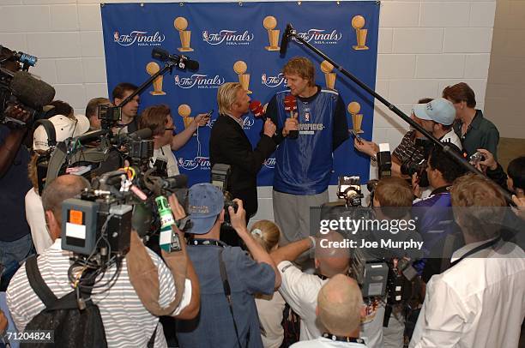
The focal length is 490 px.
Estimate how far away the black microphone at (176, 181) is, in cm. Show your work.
Edge pixels: (164, 182), (187, 180)
True size across the view ~ 9.0 cm
Size in the image = sqrt((187 - 164)**2 + (182 - 180)**2) = 23 px
Distance from the camera = focal length * true size / size in the image = 490 * 9.0 / 23 = 191.7 cm
